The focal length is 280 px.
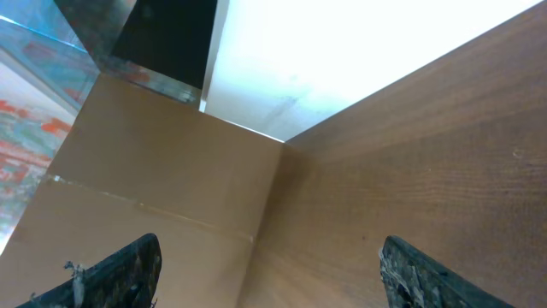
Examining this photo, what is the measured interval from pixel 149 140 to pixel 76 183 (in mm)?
280

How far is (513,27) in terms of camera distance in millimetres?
361

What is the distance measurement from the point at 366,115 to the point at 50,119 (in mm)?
2654

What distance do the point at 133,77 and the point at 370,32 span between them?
0.962 metres

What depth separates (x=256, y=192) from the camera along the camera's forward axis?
3.717 feet

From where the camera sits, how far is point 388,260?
8.9 centimetres

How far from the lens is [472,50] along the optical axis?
1.346 ft

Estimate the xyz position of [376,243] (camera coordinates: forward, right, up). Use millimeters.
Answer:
(459, 174, -150)

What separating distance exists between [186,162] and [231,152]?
17.9cm

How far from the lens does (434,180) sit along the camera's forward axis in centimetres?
39.3

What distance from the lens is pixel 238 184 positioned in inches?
43.98

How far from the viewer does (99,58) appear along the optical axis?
109.9 centimetres

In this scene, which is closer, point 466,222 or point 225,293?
point 466,222

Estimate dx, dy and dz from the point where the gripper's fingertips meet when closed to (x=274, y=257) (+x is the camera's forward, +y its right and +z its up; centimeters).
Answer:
(75.4, 1.1, -28.4)

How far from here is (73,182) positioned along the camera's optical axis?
95.1 centimetres

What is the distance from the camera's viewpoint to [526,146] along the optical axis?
297 mm

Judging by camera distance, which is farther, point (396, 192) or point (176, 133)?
point (176, 133)

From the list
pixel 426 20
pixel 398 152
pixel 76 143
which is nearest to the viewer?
pixel 426 20

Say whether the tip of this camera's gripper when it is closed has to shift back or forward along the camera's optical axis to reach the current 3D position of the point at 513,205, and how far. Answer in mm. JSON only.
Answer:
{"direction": "forward", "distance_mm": 194}

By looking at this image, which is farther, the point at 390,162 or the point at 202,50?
the point at 202,50

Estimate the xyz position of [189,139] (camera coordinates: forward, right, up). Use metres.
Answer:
(1.093, -0.323, 0.051)

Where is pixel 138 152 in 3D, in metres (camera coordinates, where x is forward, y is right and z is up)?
(1.031, -0.493, 0.000)

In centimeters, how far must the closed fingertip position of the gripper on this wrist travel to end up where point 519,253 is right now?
30.6

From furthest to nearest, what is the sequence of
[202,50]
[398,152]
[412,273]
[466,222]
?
[202,50]
[398,152]
[466,222]
[412,273]

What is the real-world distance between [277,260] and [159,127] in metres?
0.662

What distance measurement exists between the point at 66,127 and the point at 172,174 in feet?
6.191

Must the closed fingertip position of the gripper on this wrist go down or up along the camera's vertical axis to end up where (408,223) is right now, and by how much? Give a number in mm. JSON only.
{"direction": "down", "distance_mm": 71}
